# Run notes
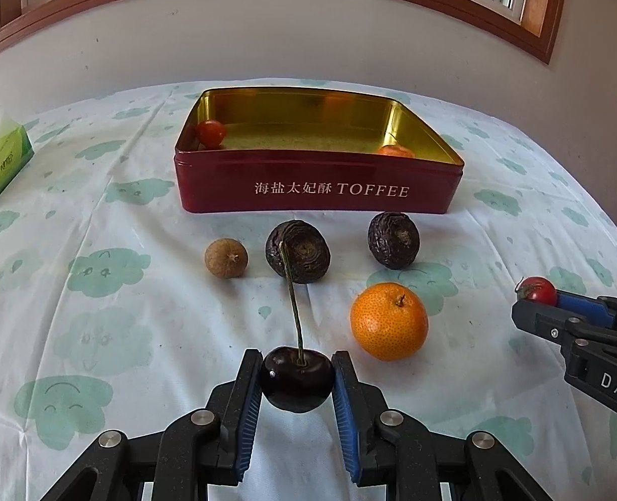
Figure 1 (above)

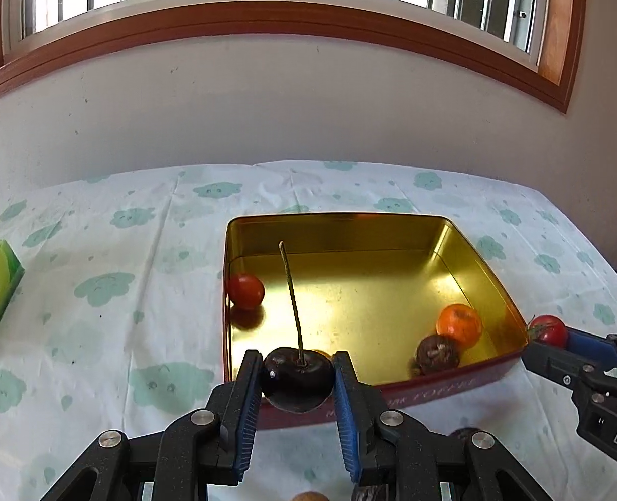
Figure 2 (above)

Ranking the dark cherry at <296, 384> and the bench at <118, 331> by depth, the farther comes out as the bench.
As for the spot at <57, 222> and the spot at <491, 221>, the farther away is the spot at <491, 221>.
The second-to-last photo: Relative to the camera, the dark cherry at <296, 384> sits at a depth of 9.9 cm.
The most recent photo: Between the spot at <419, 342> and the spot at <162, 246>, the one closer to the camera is the spot at <419, 342>.
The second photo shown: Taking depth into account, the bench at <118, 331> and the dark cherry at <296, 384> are 20.1 cm apart.
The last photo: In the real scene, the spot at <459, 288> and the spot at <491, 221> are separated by 20.4 cm, point to point.
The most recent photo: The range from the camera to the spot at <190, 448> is 5.9 cm.
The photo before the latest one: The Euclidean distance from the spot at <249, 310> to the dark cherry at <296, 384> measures 7.7 cm.
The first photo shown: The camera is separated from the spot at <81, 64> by 48.4 cm.
